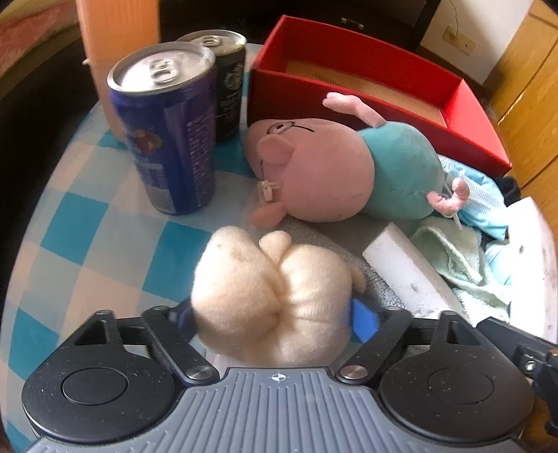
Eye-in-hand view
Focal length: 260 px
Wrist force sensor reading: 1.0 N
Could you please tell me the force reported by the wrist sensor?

1.0 N

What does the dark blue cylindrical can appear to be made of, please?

Metal

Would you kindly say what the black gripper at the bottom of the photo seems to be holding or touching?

It seems to be at or touching a crumpled, shiny, peach-coloured object, though a firm grip isn't clear.

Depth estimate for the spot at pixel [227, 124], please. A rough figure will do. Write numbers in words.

Twenty-one centimetres.

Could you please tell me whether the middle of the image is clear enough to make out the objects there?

Yes, the objects in the middle are clear enough to make out.

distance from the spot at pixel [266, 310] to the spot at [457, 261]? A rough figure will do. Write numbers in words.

Fifteen centimetres.

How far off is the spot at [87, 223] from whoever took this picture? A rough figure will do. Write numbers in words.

Seventeen centimetres.

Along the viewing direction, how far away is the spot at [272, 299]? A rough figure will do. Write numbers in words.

Twelve centimetres.

